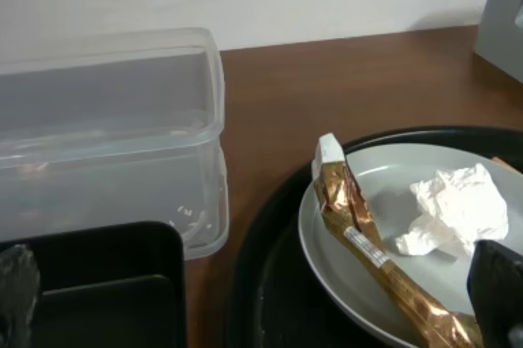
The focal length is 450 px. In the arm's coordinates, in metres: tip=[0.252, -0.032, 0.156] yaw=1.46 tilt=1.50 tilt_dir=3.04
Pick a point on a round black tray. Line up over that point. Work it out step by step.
Round black tray: at (286, 320)
Going straight down, the gripper lands: below the image
Gap right in the image ≈ 0.011 m
Gap up in the image ≈ 0.103 m
Image right, in the arm's axes = (cos(yaw), sin(yaw)) = (cos(1.46), sin(1.46)) = (0.111, 0.994)
Image up, in the arm's axes = (-sin(yaw), cos(yaw)) = (-0.994, 0.111)
Move = gap right × image right + gap up × image up = 0.011 × (0.111, 0.994) + 0.103 × (-0.994, 0.111) = (-0.101, 0.022) m
Goal = tip + move = (0.252, -0.032) + (-0.101, 0.022) = (0.151, -0.010) m
Length of the move = √((-0.101)² + 0.022²) = 0.103 m
Lined up to begin with (within 0.02 m)? 0.103 ≥ 0.02, so no
